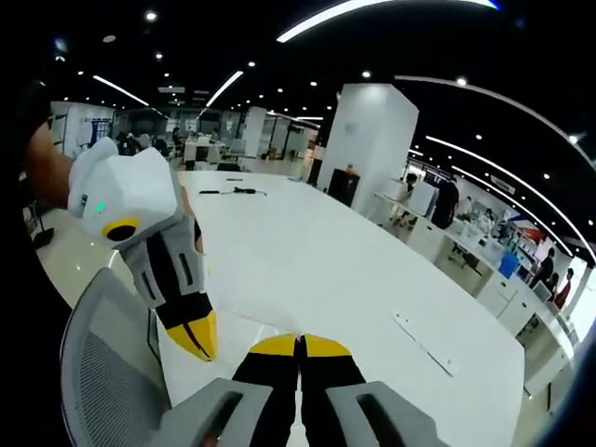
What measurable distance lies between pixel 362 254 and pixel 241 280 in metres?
0.518

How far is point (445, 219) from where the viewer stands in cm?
222.6

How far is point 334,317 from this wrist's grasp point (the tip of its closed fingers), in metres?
0.375

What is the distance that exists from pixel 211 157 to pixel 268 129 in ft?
7.492

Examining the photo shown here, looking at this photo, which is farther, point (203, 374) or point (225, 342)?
point (225, 342)

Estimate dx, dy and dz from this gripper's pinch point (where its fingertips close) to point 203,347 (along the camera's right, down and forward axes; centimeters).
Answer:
(-9.7, 4.1, 1.6)

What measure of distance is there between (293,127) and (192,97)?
3514mm

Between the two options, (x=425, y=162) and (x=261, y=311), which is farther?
(x=425, y=162)

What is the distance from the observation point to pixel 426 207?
2.306 m

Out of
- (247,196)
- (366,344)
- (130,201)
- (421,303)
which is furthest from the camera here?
(247,196)

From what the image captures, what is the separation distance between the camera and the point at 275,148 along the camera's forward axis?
5754mm

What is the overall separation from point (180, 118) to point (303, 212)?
6573mm

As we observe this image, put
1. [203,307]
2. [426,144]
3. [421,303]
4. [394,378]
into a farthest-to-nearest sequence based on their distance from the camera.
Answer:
1. [426,144]
2. [421,303]
3. [394,378]
4. [203,307]

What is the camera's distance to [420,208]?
7.756 feet

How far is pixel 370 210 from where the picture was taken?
2.891m

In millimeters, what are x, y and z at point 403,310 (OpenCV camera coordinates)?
(333, 224, 538)

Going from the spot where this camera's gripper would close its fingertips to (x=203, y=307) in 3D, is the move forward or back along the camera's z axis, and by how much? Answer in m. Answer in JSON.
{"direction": "forward", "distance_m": 0.020}

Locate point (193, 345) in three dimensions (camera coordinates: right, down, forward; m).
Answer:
(-0.094, 0.095, 0.140)

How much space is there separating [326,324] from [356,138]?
2919mm

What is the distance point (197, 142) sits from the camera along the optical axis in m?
3.999

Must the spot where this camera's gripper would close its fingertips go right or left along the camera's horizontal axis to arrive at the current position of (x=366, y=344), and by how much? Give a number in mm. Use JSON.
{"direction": "right", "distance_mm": 149}

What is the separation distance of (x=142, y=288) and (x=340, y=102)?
3.629m

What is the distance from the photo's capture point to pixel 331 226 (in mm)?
985

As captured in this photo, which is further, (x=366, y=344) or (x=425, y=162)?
(x=425, y=162)

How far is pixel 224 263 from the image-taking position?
545 millimetres

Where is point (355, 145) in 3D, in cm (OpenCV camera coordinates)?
(85.0, -142.5, 266.3)

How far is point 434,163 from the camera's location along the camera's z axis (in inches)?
182.30
